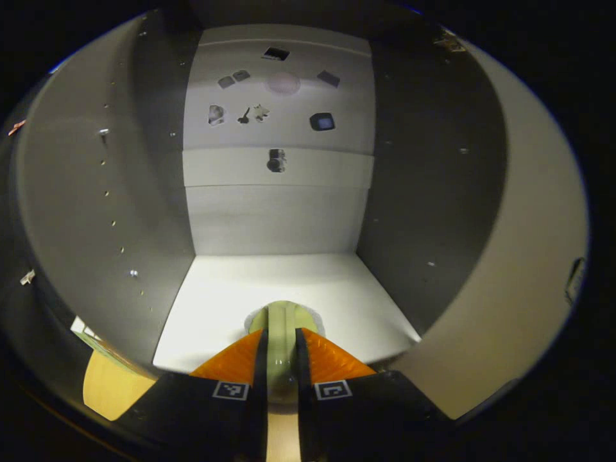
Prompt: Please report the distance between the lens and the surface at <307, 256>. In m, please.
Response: around 0.457 meters

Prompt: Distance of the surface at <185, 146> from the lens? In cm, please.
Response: around 29.5 centimeters

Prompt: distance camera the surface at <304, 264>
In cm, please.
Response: around 43.1 centimeters

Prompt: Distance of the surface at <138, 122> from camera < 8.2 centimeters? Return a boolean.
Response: false

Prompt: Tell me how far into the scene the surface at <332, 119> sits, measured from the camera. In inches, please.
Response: around 13.2 inches

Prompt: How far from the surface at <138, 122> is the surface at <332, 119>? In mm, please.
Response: around 323 millimeters

